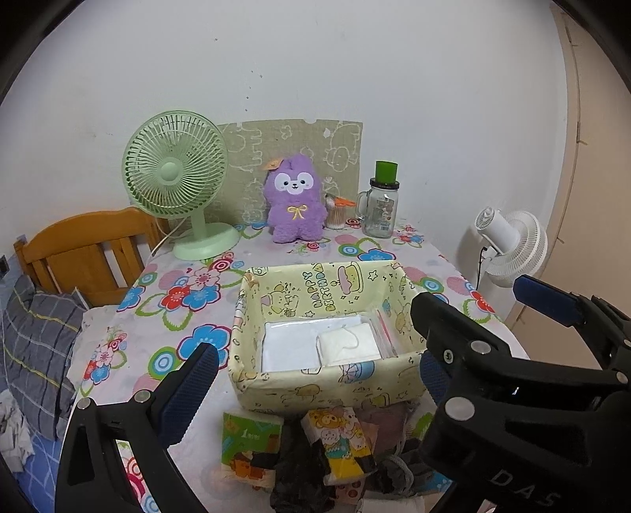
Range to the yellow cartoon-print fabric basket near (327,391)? 0.186 metres, roughly.
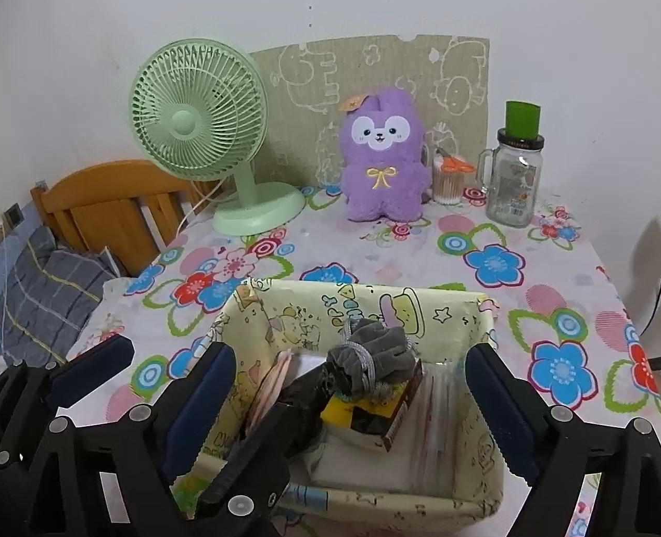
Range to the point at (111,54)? 0.509 metres, roughly.
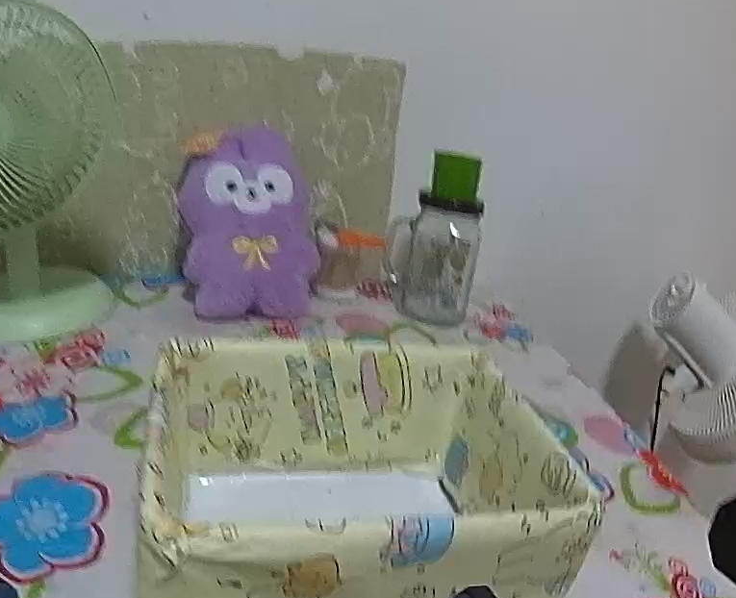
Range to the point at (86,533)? 0.289 metres, roughly.
